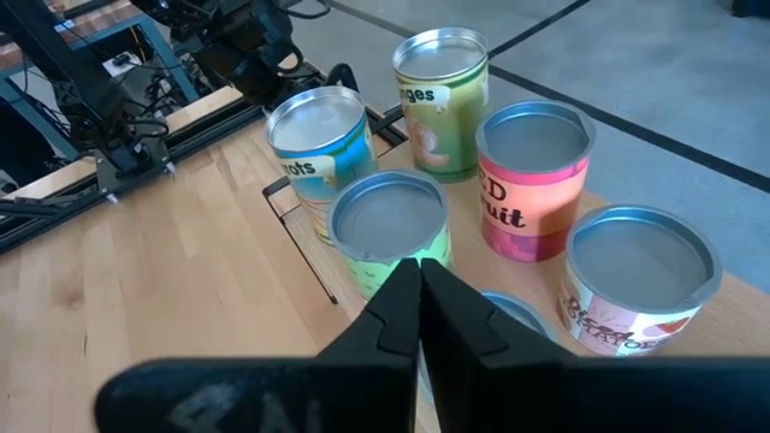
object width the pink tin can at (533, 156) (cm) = 6
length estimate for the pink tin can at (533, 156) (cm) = 10
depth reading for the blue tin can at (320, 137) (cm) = 24
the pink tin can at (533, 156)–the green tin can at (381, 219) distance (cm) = 9
